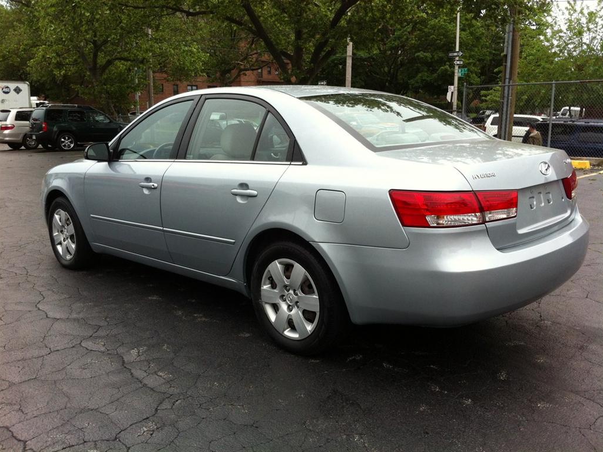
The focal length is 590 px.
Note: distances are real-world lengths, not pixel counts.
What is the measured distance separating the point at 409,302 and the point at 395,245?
303 mm

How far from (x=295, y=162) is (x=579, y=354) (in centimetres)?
204

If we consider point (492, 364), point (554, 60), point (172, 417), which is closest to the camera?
point (172, 417)

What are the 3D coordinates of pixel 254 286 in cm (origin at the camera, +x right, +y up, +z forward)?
(-29, -37, 366)

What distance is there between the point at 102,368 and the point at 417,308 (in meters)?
1.83

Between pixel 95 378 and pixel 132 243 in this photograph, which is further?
pixel 132 243

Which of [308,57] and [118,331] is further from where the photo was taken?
[308,57]

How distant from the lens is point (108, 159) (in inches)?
187

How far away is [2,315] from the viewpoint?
4303 millimetres

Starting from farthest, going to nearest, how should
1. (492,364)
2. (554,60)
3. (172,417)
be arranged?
(554,60), (492,364), (172,417)

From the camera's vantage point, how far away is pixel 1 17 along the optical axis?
46460 millimetres

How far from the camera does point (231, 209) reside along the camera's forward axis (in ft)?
12.1

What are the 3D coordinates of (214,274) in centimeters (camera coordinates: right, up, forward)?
(-59, -33, 398)

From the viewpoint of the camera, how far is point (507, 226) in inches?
118

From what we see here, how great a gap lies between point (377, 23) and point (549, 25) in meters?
10.1

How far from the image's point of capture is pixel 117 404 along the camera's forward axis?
300 cm

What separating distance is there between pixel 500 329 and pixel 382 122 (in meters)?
1.59

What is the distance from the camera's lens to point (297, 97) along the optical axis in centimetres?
378

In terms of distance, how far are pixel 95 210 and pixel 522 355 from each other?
135 inches

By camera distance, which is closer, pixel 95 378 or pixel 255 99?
pixel 95 378

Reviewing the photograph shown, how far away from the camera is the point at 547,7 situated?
17.5 meters

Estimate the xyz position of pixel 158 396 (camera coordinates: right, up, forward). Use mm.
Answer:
(-745, -885, 3077)

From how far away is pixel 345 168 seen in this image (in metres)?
3.18
